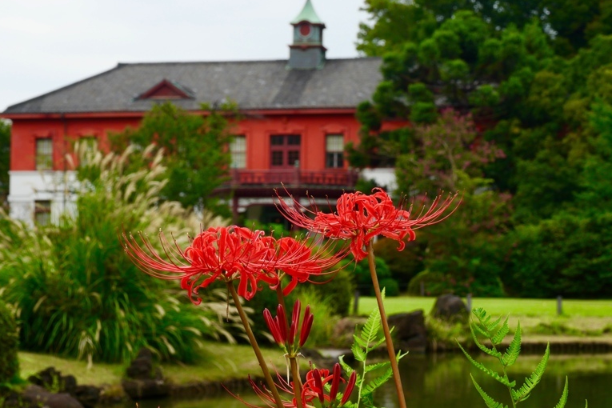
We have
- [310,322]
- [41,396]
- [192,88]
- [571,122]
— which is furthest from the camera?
[192,88]

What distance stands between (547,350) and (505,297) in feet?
73.7

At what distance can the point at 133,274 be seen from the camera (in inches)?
430

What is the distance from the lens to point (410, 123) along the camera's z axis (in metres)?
30.7

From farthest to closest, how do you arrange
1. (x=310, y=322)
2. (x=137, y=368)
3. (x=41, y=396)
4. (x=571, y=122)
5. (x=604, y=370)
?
(x=571, y=122)
(x=604, y=370)
(x=137, y=368)
(x=41, y=396)
(x=310, y=322)

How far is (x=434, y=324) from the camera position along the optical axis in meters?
15.3

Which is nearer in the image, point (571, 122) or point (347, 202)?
point (347, 202)

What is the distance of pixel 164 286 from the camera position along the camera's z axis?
11337 millimetres

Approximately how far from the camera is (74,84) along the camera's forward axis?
36619 millimetres

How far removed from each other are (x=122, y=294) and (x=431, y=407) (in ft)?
12.6

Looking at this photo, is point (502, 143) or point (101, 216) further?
point (502, 143)

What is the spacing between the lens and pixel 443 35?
29115 mm

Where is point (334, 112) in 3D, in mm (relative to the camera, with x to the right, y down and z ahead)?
(988, -3228, 33126)

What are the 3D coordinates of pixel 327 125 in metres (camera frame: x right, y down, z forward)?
(0.78, -2.83, 33.74)

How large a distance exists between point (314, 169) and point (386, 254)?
31.8 feet

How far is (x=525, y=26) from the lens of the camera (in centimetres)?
3330

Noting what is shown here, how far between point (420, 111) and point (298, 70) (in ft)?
28.2

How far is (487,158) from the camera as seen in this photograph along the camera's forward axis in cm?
2805

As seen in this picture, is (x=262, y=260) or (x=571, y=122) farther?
(x=571, y=122)

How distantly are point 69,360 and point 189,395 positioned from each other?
1.42 meters

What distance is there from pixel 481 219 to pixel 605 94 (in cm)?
684

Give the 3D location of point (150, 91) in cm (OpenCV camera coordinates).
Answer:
(-567, -408, 3421)

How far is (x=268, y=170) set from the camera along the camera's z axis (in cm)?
3170
